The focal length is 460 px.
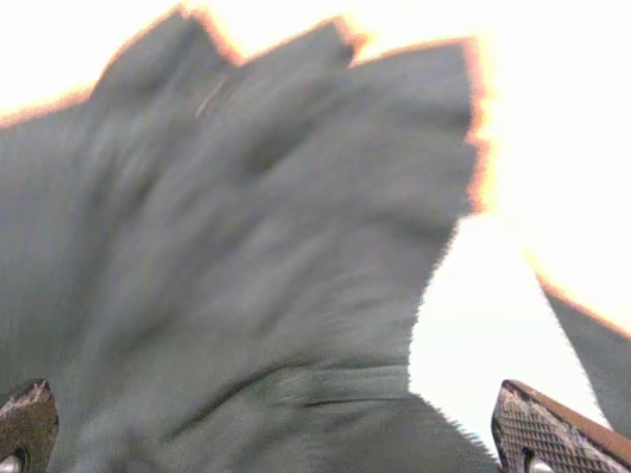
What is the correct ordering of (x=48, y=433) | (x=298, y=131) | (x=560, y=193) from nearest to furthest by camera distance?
(x=48, y=433)
(x=298, y=131)
(x=560, y=193)

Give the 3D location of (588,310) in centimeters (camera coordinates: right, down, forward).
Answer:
(12.1, 3.3, 21.0)

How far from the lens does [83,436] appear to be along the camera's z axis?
5.46 inches

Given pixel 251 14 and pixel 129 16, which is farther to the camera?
pixel 251 14

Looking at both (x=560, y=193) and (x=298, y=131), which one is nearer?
(x=298, y=131)

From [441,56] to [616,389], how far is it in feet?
0.619

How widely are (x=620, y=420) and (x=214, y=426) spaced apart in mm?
162

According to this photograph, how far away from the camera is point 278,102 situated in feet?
0.728

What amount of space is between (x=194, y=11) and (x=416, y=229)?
163mm

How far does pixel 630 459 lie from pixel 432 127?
0.195m

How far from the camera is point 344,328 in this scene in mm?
177

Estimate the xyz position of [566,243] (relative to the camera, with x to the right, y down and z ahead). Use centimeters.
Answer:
(11.9, 0.3, 22.4)

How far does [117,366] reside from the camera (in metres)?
0.150

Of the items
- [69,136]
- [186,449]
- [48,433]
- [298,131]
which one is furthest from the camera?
[298,131]

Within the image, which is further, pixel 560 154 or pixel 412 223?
pixel 560 154

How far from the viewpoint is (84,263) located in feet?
0.535

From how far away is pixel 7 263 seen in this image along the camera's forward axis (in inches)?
6.14

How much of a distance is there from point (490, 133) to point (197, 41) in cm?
16.0

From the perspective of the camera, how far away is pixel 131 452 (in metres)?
0.139

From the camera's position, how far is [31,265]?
158mm

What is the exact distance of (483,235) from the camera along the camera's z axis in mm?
215

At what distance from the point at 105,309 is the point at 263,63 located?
145 mm

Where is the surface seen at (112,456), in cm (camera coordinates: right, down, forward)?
(-6.5, 7.0, 13.8)
